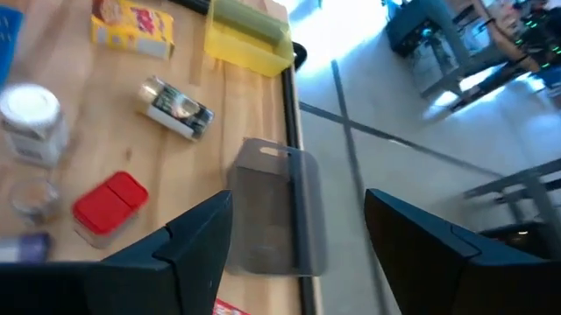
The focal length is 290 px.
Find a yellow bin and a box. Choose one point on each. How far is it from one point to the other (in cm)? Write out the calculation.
Yellow bin: pixel (244, 43), depth ≈ 55.4 cm
Box: pixel (131, 26), depth ≈ 46.0 cm
Offset in the image plane ≈ 17.1 cm
Depth offset = 55.4 - 46.0 = 9.4 cm
Distance = sqrt(offset in the image plane^2 + depth offset^2) = sqrt(17.1^2 + 9.4^2) = 19.5 cm
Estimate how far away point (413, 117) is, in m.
2.791
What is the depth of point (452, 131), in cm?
309.3
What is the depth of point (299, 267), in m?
0.457
